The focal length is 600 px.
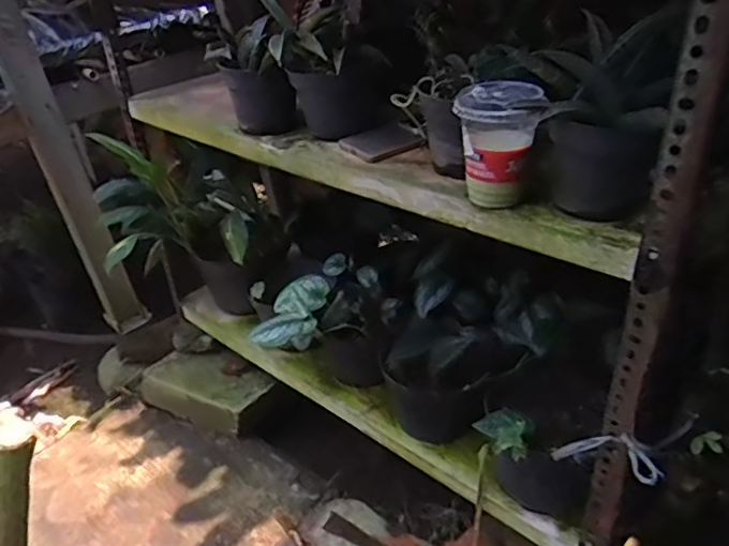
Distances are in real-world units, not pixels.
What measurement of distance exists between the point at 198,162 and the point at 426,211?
0.654 m

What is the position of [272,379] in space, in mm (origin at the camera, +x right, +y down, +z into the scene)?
(-183, 213, 1201)

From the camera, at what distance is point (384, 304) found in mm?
1069

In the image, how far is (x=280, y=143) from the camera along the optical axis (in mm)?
865

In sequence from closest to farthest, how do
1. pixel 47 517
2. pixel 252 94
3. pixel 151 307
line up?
pixel 252 94, pixel 47 517, pixel 151 307

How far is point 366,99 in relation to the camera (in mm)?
825

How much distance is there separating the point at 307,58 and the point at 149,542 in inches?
32.29

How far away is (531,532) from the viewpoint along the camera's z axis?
2.718 ft

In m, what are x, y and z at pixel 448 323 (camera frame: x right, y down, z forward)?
(0.141, 0.085, 1.003)

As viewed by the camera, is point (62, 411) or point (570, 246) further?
point (62, 411)

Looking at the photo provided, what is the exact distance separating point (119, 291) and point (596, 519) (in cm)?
112.7

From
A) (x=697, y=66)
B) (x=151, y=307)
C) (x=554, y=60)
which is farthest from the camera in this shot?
(x=151, y=307)

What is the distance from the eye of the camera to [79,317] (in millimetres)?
1718

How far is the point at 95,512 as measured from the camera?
1.075 m

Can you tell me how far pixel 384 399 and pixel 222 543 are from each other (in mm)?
357

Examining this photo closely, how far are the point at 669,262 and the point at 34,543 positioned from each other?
107.7cm

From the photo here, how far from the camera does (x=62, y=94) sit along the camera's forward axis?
1259 millimetres

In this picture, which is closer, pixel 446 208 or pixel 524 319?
pixel 446 208

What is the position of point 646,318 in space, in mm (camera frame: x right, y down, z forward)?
(265, 43, 563)

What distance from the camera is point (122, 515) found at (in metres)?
1.065

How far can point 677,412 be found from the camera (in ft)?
2.170

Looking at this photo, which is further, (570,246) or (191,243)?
(191,243)

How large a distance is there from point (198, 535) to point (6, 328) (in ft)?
3.516
